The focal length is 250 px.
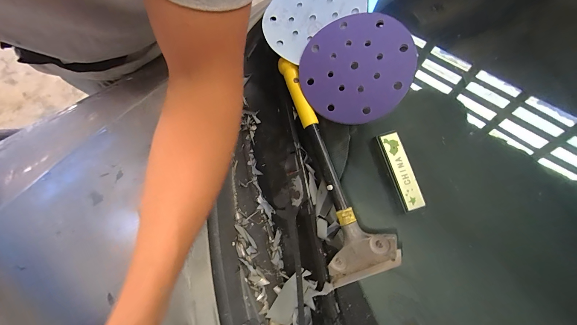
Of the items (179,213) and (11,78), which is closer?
(179,213)

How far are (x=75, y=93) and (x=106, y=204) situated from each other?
135.2 cm

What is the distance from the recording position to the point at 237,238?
1.366 feet

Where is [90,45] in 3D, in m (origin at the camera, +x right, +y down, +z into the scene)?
(-0.271, -0.159, 0.349)

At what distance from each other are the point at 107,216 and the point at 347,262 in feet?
1.08

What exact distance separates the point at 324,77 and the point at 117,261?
0.37 meters

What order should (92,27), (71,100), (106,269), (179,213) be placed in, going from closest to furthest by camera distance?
(179,213) < (92,27) < (106,269) < (71,100)

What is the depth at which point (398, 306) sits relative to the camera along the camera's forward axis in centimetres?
34.5

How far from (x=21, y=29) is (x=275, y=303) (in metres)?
0.47

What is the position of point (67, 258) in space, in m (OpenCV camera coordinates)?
(-0.290, 0.126, 0.334)

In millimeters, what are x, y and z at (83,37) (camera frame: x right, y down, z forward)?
(-259, -158, 322)

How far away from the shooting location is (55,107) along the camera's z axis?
54.56 inches

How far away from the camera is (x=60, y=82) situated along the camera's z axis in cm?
131.1

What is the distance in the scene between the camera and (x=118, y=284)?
0.33 m

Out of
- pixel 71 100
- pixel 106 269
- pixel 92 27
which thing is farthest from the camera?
pixel 71 100

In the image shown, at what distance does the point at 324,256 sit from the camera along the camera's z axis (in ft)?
1.16

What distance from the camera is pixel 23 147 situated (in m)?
0.41

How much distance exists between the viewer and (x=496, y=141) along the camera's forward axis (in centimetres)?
178.7

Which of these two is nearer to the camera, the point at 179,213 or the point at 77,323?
the point at 179,213

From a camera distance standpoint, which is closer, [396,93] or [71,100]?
[396,93]

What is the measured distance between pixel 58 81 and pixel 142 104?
1375mm

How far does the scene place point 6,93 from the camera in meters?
1.38

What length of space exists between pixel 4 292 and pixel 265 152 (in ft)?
1.28
